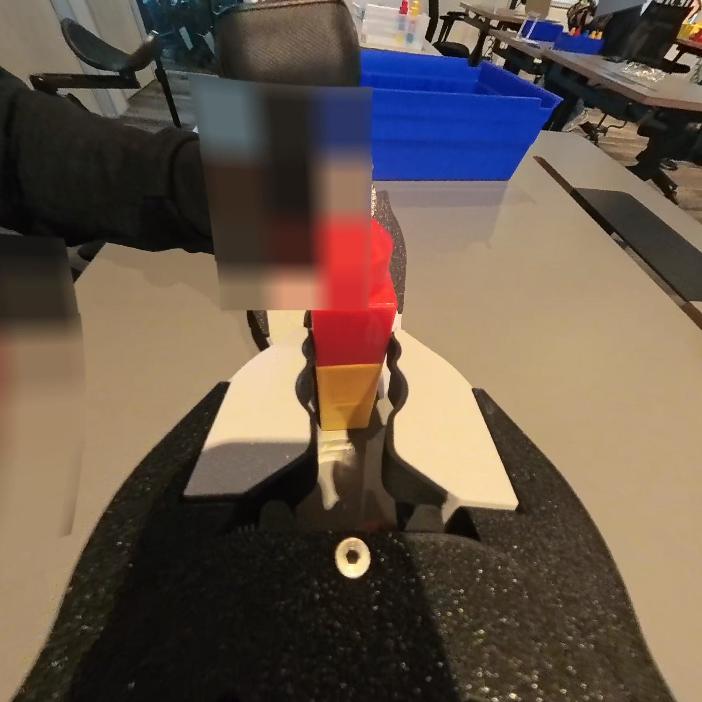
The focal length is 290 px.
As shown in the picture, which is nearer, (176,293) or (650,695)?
(650,695)

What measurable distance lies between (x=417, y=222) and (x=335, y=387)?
288 mm

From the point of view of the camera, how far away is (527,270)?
1.058 ft

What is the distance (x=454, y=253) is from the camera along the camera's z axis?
0.33 m

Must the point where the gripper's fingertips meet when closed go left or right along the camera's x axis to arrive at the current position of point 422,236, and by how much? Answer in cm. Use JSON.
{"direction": "right", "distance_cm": 8.3}

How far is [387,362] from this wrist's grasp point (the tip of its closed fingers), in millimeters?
30

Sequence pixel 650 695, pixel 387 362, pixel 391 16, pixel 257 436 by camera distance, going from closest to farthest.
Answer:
pixel 650 695, pixel 257 436, pixel 387 362, pixel 391 16

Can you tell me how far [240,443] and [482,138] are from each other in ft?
1.60

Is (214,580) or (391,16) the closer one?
(214,580)

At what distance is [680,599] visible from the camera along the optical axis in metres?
0.16

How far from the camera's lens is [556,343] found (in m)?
0.26

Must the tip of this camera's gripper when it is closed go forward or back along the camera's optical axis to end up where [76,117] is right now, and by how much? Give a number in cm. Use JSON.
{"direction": "forward", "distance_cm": 9.9}

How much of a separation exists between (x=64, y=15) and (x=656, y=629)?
143.03 inches

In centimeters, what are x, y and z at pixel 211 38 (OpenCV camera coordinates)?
(-144.4, -323.8, 304.9)

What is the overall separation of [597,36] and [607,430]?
406.2 centimetres

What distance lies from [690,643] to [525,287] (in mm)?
263

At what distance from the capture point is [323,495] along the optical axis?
170 millimetres

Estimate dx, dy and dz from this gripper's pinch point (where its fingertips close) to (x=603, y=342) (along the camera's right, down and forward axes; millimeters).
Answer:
(229, 3, 123)

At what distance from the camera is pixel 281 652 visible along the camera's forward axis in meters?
0.04

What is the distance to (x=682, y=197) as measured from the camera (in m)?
2.56

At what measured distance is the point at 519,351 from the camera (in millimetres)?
251

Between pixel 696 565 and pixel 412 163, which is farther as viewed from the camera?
pixel 412 163

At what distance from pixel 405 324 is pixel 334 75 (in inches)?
7.31

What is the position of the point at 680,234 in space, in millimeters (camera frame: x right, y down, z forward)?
(453, -160, 405)

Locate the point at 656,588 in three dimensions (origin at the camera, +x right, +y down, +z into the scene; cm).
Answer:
(16.4, 12.7, 15.8)

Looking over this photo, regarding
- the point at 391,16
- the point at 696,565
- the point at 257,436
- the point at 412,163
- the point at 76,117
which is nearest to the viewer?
the point at 257,436

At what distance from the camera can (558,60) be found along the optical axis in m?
2.06
